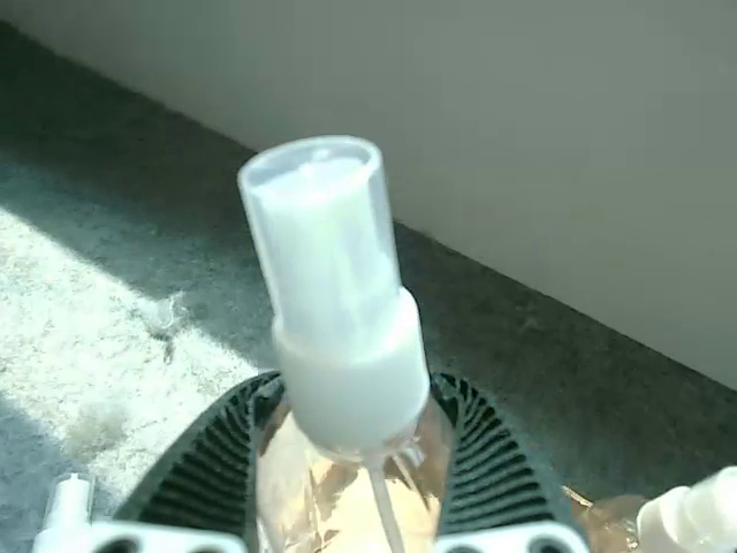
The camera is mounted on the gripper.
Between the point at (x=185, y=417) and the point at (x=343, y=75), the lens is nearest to the point at (x=185, y=417).
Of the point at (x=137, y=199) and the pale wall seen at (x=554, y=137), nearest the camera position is the pale wall seen at (x=554, y=137).
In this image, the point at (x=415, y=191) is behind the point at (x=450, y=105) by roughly 5.6 cm.
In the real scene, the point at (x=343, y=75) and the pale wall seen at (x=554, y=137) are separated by 14.6 cm, point to point.
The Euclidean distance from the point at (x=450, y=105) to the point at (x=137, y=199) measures 23.4 cm.
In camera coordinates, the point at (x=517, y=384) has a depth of 32.2 cm.
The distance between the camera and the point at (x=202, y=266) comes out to 34.8 cm.
